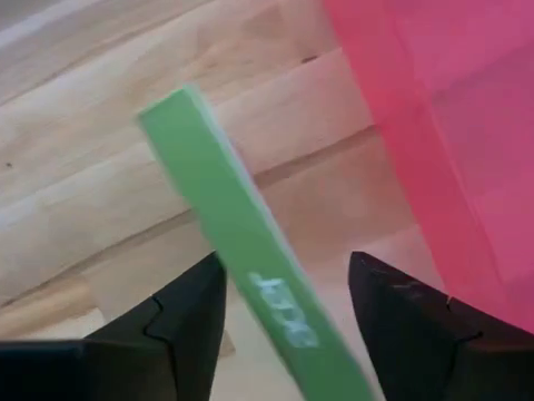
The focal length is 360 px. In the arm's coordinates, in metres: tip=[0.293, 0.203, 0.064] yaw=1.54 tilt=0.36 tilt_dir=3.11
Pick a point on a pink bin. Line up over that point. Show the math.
Pink bin: pixel (482, 71)
Where the gripper would land: (289, 266)
Gap right in the image ≈ 0.094 m
Gap up in the image ≈ 0.080 m
Image right, in the arm's axes = (cos(yaw), sin(yaw)) = (cos(1.54), sin(1.54)) = (0.031, 1.000)
Image up, in the arm's axes = (-sin(yaw), cos(yaw)) = (-1.000, 0.031)
Move = gap right × image right + gap up × image up = 0.094 × (0.031, 1.000) + 0.080 × (-1.000, 0.031) = (-0.077, 0.096) m
Goal = tip + move = (0.293, 0.203) + (-0.077, 0.096) = (0.216, 0.299) m
Distance to move = √((-0.077)² + 0.096²) = 0.123 m
Lined up before the move (within 0.02 m)? 0.123 ≥ 0.02, so no
